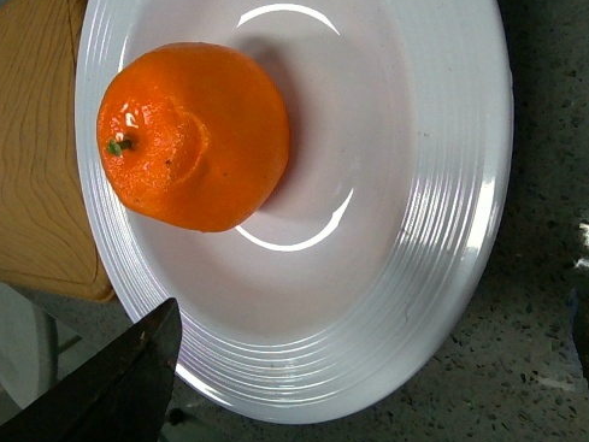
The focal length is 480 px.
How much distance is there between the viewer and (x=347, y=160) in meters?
0.182

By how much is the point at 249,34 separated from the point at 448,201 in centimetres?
12.1

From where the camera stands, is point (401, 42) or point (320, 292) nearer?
point (401, 42)

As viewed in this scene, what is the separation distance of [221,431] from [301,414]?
0.385 ft

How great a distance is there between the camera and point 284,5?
0.189 meters

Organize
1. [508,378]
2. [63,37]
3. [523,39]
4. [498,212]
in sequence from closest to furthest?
[498,212] → [523,39] → [508,378] → [63,37]

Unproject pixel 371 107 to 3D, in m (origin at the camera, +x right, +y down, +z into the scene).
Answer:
(0.028, -0.041, 0.171)

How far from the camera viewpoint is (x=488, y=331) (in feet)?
0.535

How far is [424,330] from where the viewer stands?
0.138 metres

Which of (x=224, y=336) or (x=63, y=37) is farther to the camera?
(x=63, y=37)

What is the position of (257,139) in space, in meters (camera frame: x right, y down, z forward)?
(-0.013, -0.029, 0.171)

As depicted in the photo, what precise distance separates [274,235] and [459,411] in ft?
0.331

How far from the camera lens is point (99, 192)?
0.251 m

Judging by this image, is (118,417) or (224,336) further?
(224,336)

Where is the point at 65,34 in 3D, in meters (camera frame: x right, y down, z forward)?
(-0.140, -0.115, 0.299)

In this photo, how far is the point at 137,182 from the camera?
0.568ft

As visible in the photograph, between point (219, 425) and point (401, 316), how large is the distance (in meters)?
0.170

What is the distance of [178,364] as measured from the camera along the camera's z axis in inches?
8.71

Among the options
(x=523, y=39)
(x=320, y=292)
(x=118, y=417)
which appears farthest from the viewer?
(x=320, y=292)

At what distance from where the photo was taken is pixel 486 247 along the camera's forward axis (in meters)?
0.122

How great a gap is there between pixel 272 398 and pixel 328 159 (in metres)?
0.094

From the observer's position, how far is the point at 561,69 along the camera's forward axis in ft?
0.440

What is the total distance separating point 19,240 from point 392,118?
0.331m
